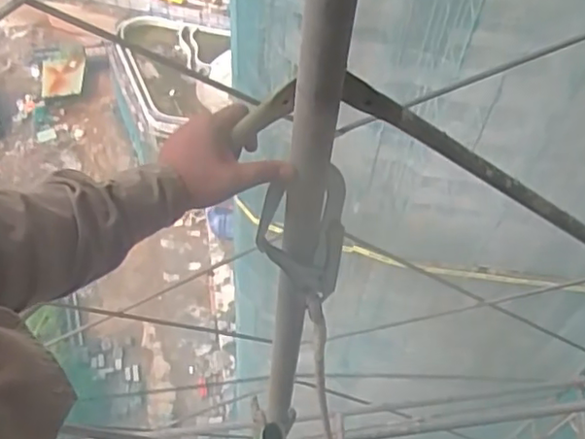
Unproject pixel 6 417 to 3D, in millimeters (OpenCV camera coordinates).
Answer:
(-137, 95, 294)

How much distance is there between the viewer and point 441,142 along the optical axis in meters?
0.65

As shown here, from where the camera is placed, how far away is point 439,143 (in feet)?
2.13

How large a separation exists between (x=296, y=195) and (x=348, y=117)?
1.44 metres

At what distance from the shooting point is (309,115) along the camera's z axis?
58.4 cm

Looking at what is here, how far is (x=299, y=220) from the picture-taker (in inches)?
28.15

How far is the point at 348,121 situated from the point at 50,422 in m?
1.88

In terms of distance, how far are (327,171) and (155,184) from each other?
0.592 ft

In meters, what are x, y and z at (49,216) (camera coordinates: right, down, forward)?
(-0.216, -0.003, 0.546)

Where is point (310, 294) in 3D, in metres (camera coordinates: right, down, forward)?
(0.023, 0.095, 0.772)

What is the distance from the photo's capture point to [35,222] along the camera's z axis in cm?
54.0

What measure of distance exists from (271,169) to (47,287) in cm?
24.0

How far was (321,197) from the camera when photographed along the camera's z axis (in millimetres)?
690

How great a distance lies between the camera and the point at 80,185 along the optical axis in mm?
564

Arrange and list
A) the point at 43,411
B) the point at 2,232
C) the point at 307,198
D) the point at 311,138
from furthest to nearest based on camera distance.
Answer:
the point at 307,198
the point at 311,138
the point at 2,232
the point at 43,411

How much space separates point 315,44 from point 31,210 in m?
0.28

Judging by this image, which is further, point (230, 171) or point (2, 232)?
point (230, 171)

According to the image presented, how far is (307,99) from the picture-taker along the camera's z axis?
1.838 ft

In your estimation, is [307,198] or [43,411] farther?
[307,198]

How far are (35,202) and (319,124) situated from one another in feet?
0.88

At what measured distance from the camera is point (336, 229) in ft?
2.39

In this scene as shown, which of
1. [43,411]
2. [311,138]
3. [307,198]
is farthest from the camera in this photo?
[307,198]

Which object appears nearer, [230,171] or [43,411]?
[43,411]
